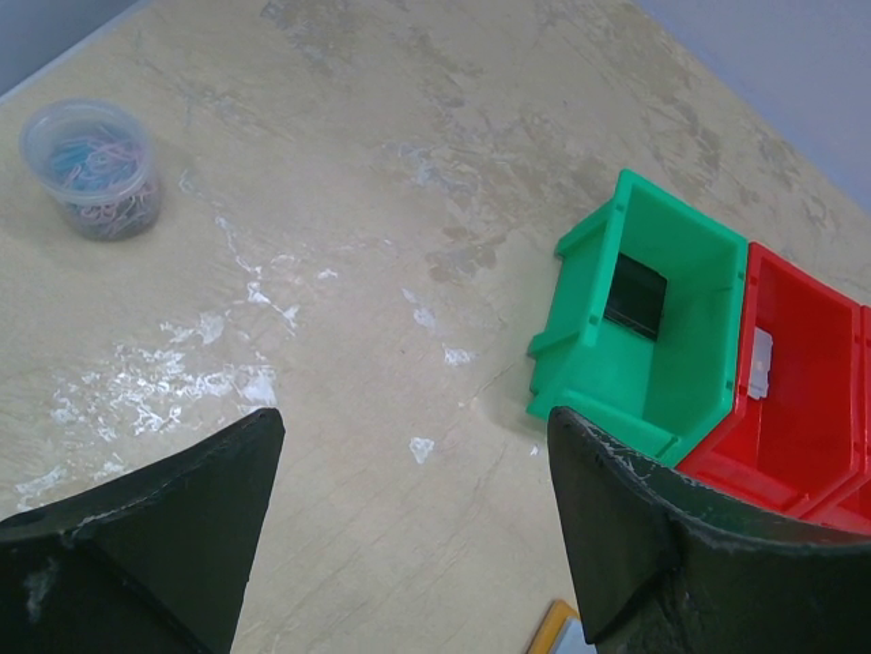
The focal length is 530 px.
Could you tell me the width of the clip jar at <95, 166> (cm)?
5.9 cm
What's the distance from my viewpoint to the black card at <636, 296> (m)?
0.441 m
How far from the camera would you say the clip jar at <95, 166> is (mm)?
287 mm
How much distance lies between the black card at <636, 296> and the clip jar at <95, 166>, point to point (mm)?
389 mm
